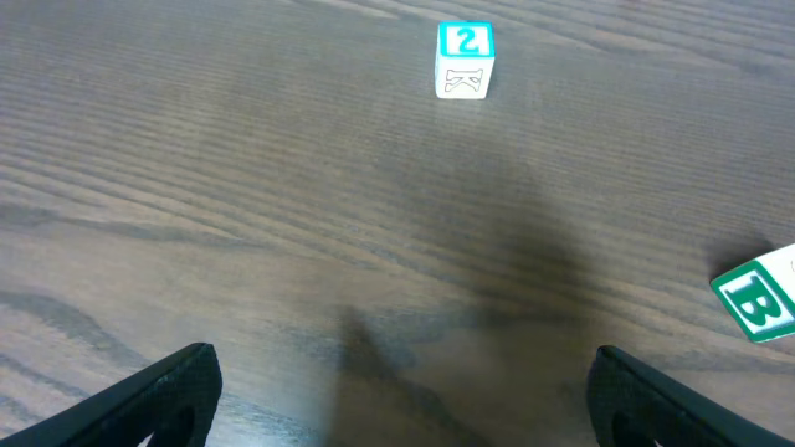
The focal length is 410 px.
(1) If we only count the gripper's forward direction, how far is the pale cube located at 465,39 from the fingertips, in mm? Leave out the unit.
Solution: 169
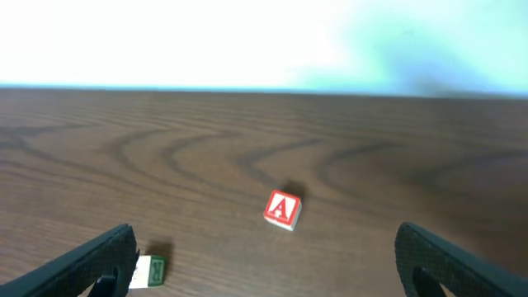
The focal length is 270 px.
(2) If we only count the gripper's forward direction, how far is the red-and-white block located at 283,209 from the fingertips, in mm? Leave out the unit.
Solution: 147
